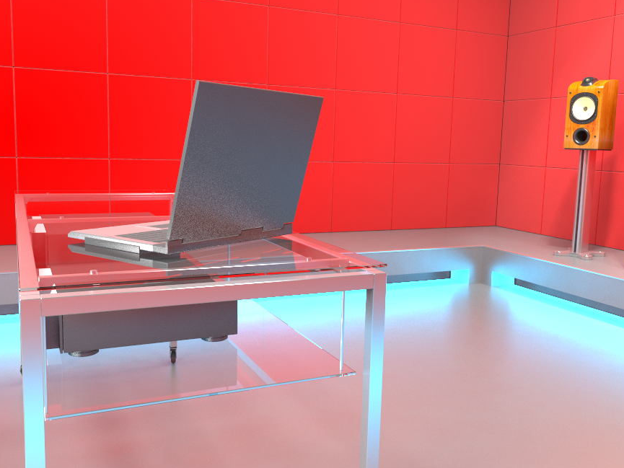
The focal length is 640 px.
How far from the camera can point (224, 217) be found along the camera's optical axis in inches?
45.0

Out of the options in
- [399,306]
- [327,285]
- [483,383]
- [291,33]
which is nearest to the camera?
[327,285]

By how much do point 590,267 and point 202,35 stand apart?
267 cm

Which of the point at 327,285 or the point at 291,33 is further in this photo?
the point at 291,33

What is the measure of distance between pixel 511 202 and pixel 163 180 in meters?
2.69

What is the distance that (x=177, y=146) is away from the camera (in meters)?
4.02

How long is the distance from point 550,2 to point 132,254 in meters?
4.36

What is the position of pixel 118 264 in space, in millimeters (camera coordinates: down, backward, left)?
(47, -1001, 300)

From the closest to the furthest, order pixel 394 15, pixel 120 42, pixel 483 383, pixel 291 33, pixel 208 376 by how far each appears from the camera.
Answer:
pixel 208 376 < pixel 483 383 < pixel 120 42 < pixel 291 33 < pixel 394 15

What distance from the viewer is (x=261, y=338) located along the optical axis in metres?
1.33

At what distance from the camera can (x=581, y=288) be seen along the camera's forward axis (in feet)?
11.2

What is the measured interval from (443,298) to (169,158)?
1.88 metres

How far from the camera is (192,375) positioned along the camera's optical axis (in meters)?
1.12

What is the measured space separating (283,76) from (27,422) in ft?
11.9

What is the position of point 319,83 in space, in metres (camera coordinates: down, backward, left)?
(-1.03, -4.36, -0.05)

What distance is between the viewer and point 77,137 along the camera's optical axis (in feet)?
12.4

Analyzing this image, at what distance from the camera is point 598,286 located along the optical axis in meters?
3.31

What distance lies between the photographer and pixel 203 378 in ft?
3.61

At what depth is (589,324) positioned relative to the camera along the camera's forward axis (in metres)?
3.24

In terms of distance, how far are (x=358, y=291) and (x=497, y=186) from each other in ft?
6.27

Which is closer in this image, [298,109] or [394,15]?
[298,109]

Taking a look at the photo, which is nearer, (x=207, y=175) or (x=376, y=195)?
(x=207, y=175)

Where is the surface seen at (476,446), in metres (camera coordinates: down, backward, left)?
(0.63, -1.90, -0.49)
